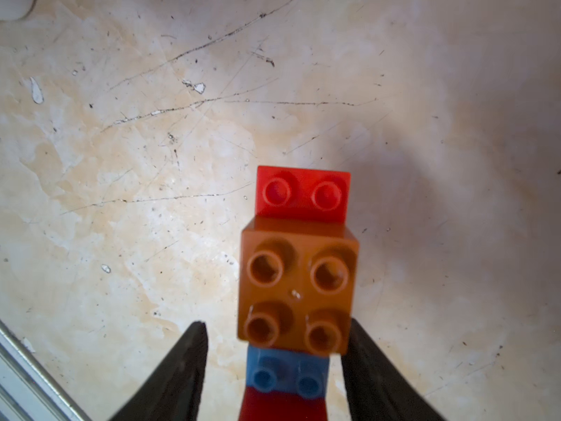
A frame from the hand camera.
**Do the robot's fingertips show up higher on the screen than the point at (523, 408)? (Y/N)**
Y

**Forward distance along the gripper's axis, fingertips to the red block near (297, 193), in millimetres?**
11mm

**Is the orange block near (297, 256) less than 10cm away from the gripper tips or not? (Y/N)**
Y

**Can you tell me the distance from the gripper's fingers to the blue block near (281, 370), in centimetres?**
1.7cm

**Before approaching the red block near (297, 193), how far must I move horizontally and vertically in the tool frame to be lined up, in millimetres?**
right 9mm; up 56mm

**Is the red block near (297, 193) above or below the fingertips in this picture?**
above

